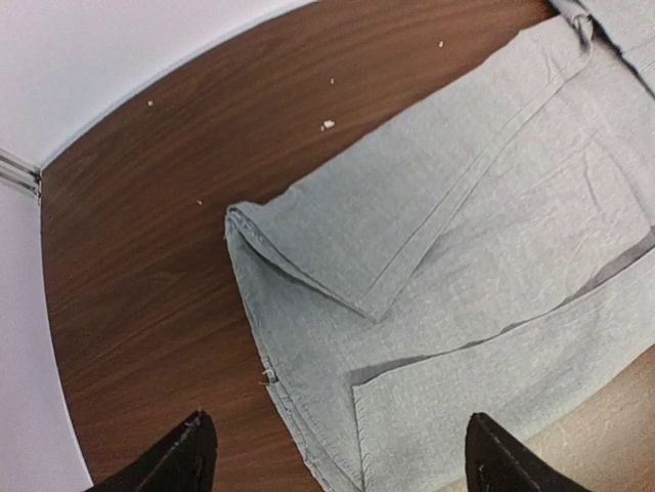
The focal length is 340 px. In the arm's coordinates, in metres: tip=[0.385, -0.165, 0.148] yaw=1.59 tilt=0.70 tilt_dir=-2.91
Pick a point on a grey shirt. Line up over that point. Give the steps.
Grey shirt: pixel (462, 257)
Where the gripper would land: (373, 384)
Gap right in the picture ≈ 0.063 m
Gap up in the picture ≈ 0.085 m
Picture right, in the arm's axes = (cos(yaw), sin(yaw)) = (cos(1.59), sin(1.59)) = (-0.019, 1.000)
Picture up, in the arm's axes = (-sin(yaw), cos(yaw)) = (-1.000, -0.019)
Move = gap right · picture right + gap up · picture up = 0.063 · (-0.019, 1.000) + 0.085 · (-1.000, -0.019) = (-0.086, 0.061) m
Goal = tip + move = (0.385, -0.165) + (-0.086, 0.061) = (0.299, -0.104) m
Length of the move = √((-0.086)² + 0.061²) = 0.105 m
Already lined up (within 0.02 m)? 0.105 ≥ 0.02, so no
